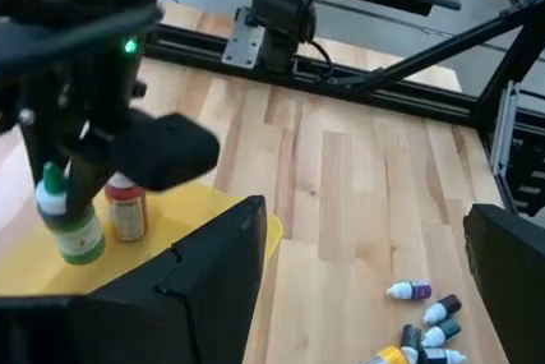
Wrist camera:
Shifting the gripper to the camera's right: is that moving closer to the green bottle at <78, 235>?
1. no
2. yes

1. no

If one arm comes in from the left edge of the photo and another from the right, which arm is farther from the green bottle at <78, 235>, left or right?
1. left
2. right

2. right

